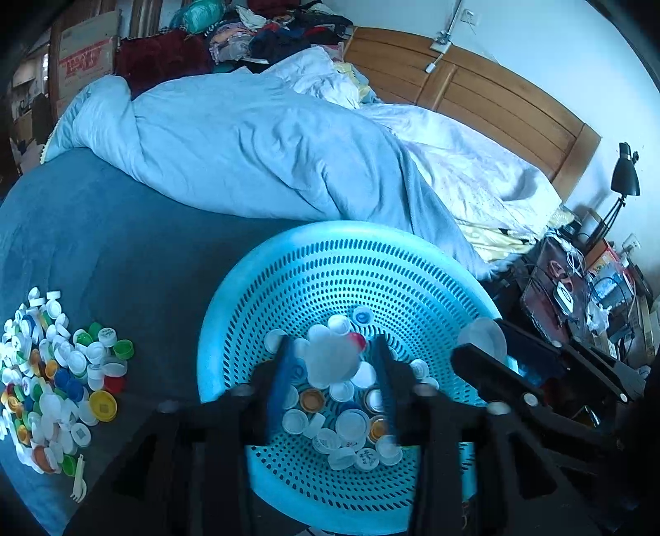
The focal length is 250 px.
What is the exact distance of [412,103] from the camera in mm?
961

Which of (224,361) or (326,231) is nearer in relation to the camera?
(224,361)

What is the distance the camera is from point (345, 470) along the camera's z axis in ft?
0.765

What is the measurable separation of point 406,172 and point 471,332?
1.468ft

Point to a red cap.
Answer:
(357, 340)

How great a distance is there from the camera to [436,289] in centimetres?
34.8

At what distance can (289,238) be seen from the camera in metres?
0.292

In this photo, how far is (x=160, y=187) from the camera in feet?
1.426

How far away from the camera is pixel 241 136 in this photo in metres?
0.501

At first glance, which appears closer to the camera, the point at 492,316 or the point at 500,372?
the point at 500,372

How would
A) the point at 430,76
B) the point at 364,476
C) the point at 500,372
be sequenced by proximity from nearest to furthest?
the point at 500,372, the point at 364,476, the point at 430,76

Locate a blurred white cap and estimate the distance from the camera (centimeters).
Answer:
[330,357], 11.9 centimeters

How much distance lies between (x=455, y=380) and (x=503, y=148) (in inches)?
30.34

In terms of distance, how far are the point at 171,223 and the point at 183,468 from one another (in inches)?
19.33

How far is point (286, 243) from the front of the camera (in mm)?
289

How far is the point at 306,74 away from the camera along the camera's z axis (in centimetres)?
91.0

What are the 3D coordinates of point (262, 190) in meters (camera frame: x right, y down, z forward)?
(-0.138, -0.179, 0.477)

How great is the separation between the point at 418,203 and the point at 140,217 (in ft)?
1.870

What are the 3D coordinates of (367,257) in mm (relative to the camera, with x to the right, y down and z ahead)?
(52, -30, 355)
